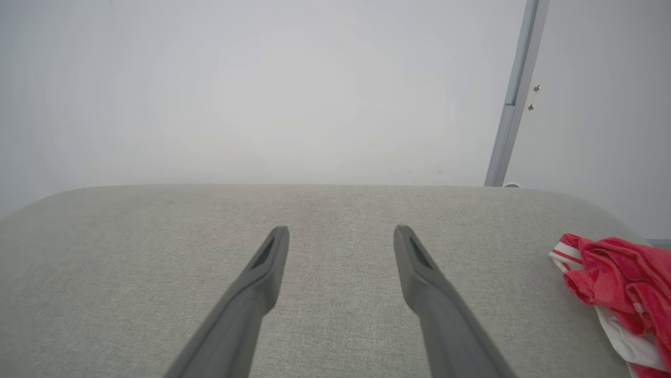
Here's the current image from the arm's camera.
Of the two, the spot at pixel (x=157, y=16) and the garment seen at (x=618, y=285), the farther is the spot at pixel (x=157, y=16).
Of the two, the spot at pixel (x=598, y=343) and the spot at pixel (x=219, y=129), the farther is the spot at pixel (x=219, y=129).
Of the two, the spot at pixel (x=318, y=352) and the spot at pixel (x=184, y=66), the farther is the spot at pixel (x=184, y=66).
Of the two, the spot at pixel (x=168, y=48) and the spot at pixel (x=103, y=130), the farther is the spot at pixel (x=103, y=130).
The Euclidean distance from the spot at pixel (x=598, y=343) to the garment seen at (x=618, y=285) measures 1.9 in.
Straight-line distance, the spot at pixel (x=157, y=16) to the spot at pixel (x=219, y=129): 9.8 in.
